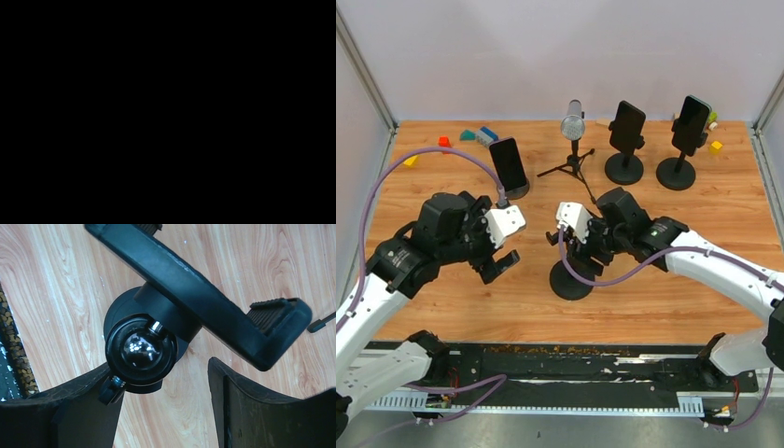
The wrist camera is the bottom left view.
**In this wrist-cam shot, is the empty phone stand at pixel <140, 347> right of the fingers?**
Nope

